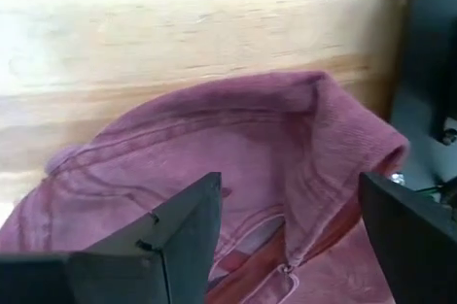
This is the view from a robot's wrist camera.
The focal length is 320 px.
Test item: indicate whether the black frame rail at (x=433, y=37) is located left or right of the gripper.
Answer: Pretty sure it's right.
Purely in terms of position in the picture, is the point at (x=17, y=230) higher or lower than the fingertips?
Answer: In the picture, the point at (x=17, y=230) appears lower than the fingertips.
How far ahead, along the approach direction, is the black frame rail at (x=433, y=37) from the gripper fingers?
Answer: 52 mm along the approach axis.
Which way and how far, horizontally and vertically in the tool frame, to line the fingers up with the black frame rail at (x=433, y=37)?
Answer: Move 65 mm to the right and 45 mm up.
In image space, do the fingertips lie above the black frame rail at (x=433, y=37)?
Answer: No.
